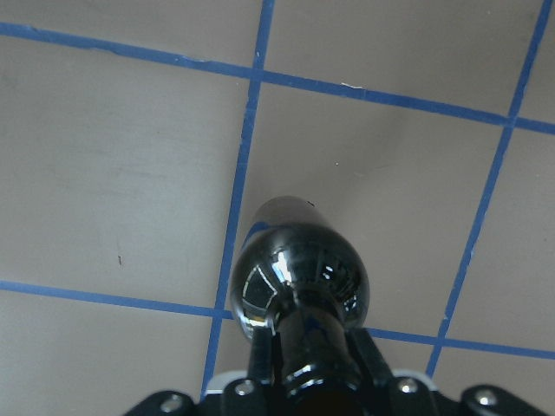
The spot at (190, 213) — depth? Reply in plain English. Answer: Approximately 38.5 cm.
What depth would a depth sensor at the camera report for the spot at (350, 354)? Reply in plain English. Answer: Roughly 14.6 cm.
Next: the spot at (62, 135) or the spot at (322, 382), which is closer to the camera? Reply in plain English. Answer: The spot at (322, 382) is nearer.
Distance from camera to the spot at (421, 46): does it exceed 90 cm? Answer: No.
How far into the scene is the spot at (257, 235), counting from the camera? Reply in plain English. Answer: The depth is 23.7 cm.
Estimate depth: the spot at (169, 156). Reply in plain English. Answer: I'd estimate 37.0 cm.
